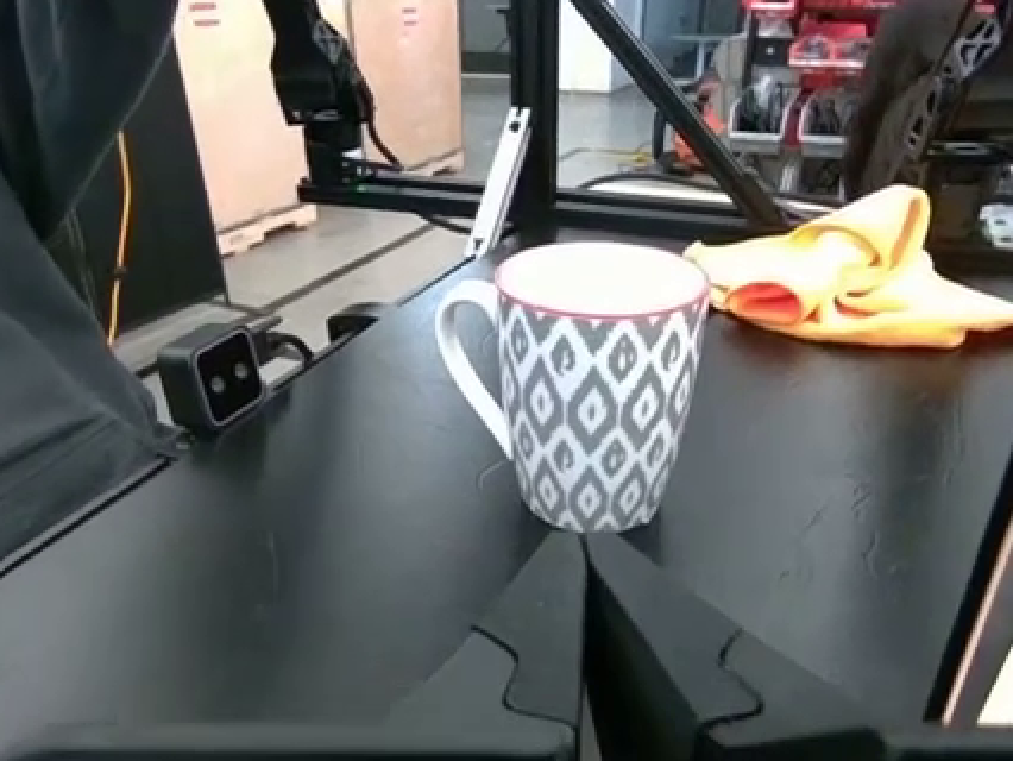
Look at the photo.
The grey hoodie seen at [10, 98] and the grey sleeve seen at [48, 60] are 3 cm apart.
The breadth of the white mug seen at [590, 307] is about 11 cm.
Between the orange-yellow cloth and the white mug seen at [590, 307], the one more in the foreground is the white mug.
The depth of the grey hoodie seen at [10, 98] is 44 cm.
